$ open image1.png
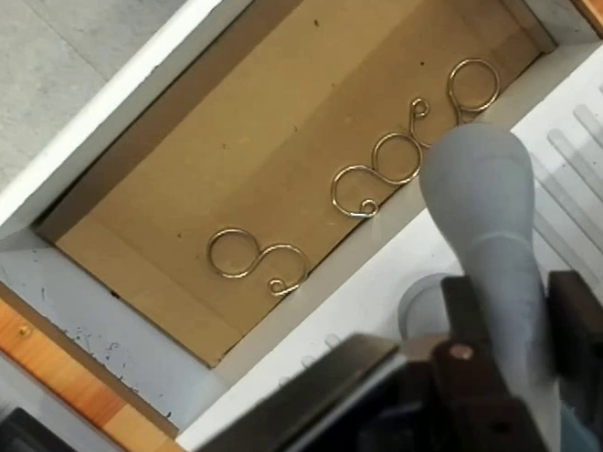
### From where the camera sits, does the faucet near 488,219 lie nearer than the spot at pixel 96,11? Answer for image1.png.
Yes.

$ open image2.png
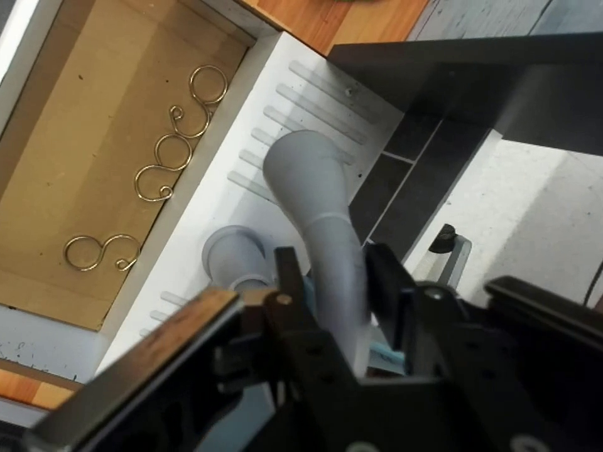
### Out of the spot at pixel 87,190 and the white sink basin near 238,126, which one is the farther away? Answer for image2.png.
The spot at pixel 87,190.

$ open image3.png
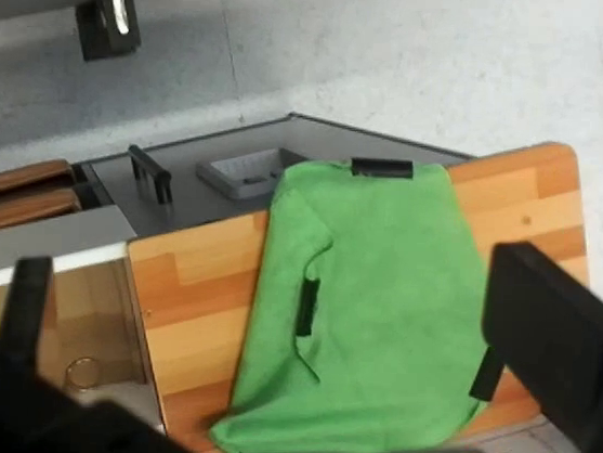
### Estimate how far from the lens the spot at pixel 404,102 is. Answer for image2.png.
About 33.6 cm.

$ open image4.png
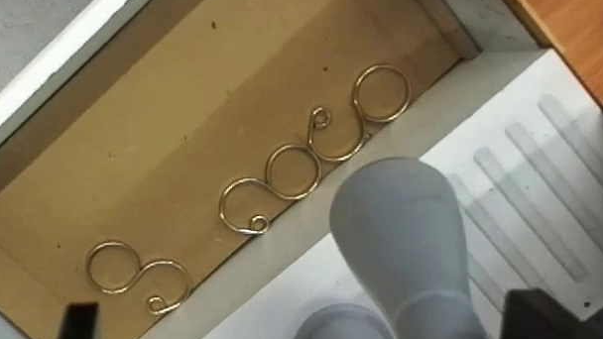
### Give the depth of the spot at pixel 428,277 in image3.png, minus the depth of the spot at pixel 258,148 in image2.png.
34.6 cm.

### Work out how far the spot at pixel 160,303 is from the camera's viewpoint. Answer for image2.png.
About 36.4 cm.

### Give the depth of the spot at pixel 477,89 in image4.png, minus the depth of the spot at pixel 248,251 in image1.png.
-7.3 cm.

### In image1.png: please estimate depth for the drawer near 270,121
About 44.0 cm.

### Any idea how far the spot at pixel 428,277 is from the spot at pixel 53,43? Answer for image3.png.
About 67.5 cm.

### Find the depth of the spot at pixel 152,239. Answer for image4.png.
About 45.0 cm.

